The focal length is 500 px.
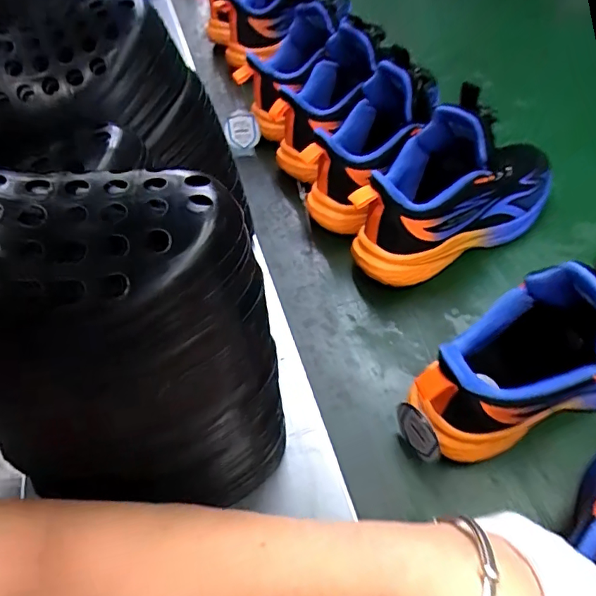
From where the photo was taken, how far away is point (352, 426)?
0.419 m

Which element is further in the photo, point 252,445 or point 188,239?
point 252,445

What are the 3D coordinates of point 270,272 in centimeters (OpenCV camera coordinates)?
(-2.9, -2.7, 53.0)

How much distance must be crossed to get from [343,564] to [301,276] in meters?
0.339

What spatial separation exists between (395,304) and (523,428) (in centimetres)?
16.4

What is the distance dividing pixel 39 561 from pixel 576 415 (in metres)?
0.387

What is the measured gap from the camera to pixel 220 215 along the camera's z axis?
0.222 meters

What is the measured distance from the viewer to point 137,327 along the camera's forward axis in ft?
0.709

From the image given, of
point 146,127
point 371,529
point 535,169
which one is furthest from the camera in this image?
point 535,169

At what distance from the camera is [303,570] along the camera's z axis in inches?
8.40

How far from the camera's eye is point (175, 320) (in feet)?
0.716

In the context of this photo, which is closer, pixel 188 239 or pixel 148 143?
pixel 188 239

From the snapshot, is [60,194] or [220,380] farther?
[220,380]

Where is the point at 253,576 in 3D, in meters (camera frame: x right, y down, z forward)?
(-0.019, 0.118, 0.213)

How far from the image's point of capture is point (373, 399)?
1.402 ft

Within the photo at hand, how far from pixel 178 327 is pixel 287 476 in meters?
0.201

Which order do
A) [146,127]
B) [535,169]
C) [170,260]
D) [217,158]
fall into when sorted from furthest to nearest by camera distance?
[535,169]
[217,158]
[146,127]
[170,260]

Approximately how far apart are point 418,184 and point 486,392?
25.5cm

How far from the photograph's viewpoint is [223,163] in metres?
0.454

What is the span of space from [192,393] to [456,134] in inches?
13.57

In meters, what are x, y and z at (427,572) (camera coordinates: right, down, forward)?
(0.054, 0.114, 0.209)

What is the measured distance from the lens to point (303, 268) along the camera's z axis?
0.532m

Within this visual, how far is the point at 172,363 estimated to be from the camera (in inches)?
9.33
